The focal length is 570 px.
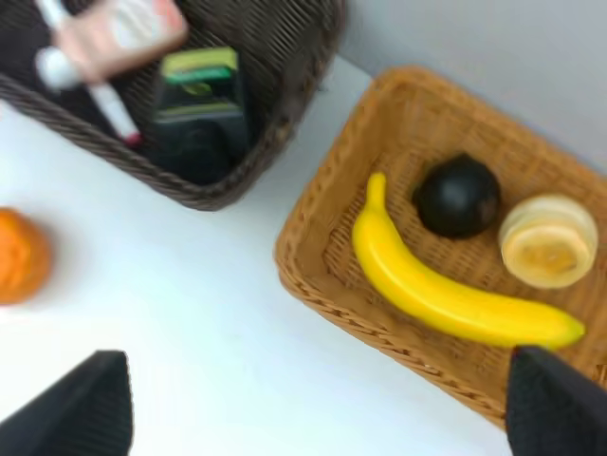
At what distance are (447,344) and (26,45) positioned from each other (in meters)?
0.410

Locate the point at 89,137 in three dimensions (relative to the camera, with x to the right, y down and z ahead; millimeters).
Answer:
(-135, -60, 367)

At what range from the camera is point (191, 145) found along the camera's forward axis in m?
0.409

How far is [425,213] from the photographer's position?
43.8cm

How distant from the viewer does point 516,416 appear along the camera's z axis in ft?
0.375

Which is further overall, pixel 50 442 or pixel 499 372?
pixel 499 372

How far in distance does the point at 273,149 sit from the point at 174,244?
0.424 ft

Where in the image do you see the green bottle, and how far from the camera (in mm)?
[200,105], 411 mm

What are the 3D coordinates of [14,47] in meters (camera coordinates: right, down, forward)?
(-0.230, -0.148, 0.462)

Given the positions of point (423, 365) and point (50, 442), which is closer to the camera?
point (50, 442)

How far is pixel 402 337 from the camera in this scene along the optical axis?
0.403 meters

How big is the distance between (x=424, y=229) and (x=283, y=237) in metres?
0.132

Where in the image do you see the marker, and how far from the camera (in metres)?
(115, 112), 0.443 metres

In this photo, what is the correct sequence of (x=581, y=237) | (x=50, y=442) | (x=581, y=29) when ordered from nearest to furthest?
(x=50, y=442) → (x=581, y=29) → (x=581, y=237)

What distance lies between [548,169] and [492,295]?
0.104 m

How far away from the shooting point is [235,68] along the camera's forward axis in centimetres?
42.0

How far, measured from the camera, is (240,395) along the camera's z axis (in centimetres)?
43.6

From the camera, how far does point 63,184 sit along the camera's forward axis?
45.4cm

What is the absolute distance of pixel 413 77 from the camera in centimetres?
42.9
